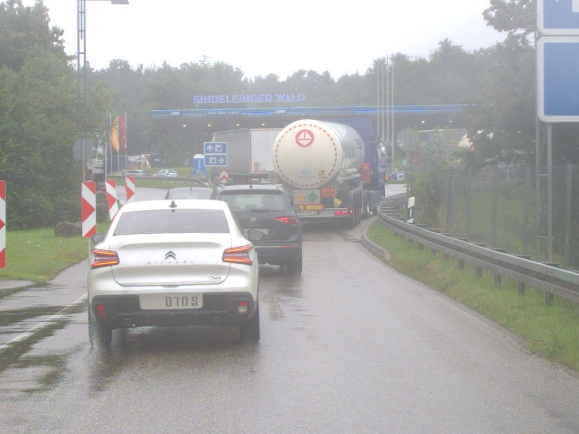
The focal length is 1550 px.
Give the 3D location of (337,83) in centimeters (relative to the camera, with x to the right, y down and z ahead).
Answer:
(140, -388, 4525)

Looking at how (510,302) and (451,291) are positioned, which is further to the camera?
(451,291)

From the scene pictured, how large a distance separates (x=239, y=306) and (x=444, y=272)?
510 inches

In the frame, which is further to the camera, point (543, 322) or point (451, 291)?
point (451, 291)

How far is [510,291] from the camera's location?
21.9 m

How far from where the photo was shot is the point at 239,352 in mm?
14988

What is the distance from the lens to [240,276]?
1505 cm

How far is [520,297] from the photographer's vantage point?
20.8 meters

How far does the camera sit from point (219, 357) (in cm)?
1495

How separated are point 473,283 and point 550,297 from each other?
4.09 metres

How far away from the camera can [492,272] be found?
23.7 m

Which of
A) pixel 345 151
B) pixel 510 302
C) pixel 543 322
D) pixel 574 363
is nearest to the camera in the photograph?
pixel 574 363

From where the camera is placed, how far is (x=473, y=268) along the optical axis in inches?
1066

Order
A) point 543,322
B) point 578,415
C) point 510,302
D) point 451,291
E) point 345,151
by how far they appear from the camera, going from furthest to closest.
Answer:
point 345,151, point 451,291, point 510,302, point 543,322, point 578,415

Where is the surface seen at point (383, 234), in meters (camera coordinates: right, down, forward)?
(2.38, 0.45, 39.43)

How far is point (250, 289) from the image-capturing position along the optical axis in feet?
49.3

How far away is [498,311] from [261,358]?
5.84m

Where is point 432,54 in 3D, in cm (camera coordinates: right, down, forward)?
(219, -246, 2369)

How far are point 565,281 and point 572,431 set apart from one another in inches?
299

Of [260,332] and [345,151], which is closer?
[260,332]

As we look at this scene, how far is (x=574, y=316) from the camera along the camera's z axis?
1765cm

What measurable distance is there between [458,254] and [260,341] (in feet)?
48.3

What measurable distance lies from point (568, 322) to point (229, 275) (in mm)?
4391
